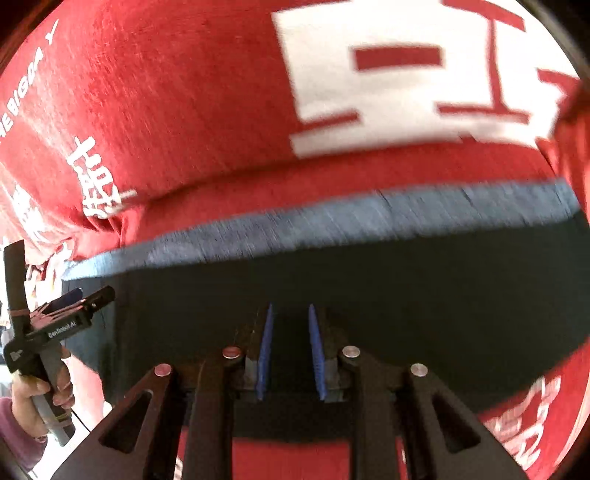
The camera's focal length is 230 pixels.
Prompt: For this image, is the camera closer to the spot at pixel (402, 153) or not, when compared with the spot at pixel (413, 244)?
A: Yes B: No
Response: B: No

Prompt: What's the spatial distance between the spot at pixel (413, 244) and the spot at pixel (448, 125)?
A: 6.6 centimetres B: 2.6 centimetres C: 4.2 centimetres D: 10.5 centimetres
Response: D: 10.5 centimetres

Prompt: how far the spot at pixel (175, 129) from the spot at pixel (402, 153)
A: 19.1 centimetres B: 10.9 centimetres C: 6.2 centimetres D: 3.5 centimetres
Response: A: 19.1 centimetres

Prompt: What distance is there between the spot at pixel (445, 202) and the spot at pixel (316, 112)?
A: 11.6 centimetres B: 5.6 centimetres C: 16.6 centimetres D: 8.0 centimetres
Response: A: 11.6 centimetres

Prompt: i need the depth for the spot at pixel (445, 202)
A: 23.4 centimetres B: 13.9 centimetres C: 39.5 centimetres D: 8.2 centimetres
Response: B: 13.9 centimetres

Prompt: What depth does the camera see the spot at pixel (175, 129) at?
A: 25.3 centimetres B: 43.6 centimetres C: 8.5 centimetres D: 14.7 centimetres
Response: D: 14.7 centimetres

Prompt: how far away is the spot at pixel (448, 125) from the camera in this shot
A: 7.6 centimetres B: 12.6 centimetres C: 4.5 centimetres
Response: B: 12.6 centimetres

